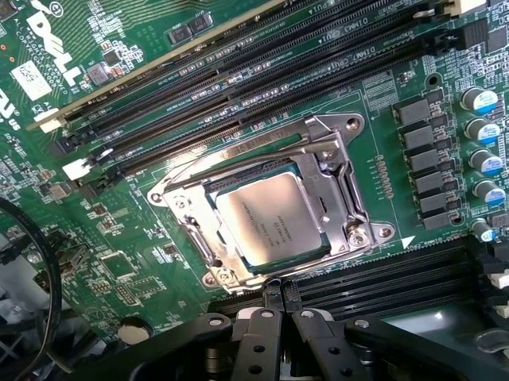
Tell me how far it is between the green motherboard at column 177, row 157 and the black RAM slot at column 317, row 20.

roughly 7.7 centimeters

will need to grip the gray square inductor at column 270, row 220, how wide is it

roughly 3.7 centimeters

